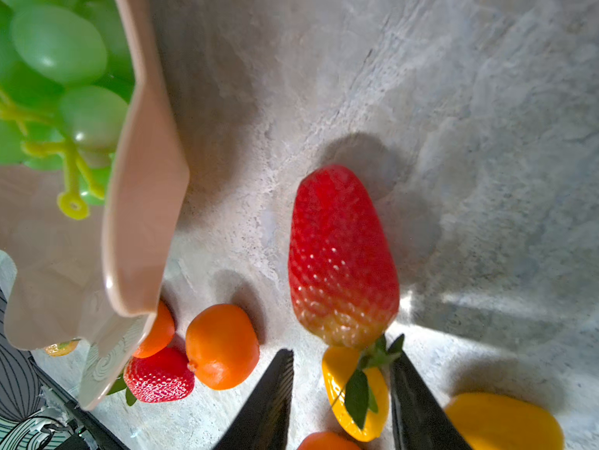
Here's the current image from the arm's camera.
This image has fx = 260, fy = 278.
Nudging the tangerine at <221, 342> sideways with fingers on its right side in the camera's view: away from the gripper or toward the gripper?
Away from the gripper.
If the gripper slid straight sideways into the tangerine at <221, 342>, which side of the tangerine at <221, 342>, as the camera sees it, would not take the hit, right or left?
Left.
